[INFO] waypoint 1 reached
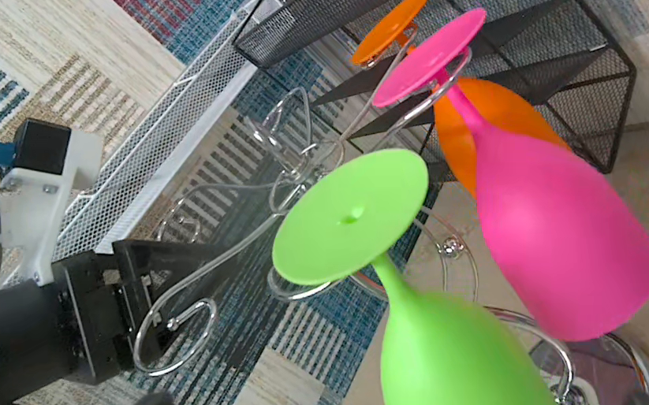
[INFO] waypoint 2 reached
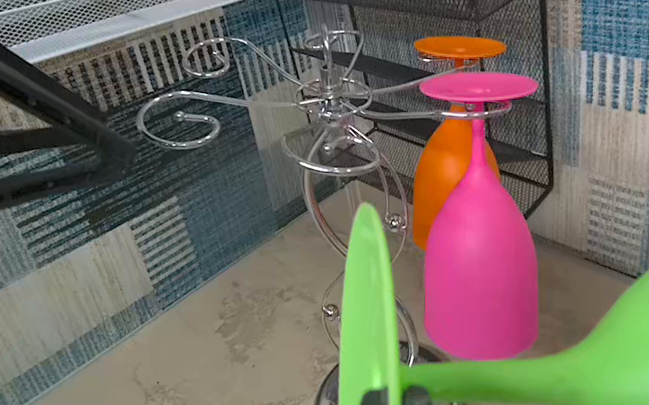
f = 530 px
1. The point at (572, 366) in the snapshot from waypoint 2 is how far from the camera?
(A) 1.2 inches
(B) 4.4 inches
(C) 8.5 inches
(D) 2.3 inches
B
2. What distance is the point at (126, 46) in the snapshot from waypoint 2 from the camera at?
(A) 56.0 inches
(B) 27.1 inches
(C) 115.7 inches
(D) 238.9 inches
B
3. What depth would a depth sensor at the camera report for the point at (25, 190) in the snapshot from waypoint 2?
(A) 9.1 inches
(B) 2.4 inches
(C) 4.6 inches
A
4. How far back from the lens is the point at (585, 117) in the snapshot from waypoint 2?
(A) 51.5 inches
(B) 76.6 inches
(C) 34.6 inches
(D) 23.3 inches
D
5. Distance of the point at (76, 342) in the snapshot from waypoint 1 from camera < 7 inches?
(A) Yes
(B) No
B
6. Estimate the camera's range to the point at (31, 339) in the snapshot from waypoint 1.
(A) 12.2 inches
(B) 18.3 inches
A
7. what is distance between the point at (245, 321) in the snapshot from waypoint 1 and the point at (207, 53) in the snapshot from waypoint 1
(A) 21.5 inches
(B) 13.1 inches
B
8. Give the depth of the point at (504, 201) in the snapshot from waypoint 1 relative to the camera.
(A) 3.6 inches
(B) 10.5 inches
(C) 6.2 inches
B
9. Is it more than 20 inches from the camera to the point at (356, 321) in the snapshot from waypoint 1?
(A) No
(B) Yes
B
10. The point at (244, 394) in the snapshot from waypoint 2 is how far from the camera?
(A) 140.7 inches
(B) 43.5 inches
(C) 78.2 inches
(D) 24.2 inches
D
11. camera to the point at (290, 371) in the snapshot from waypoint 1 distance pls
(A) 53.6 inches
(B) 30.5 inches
B
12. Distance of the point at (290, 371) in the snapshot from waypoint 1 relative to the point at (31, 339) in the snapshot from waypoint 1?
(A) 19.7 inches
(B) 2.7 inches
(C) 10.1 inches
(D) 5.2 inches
A
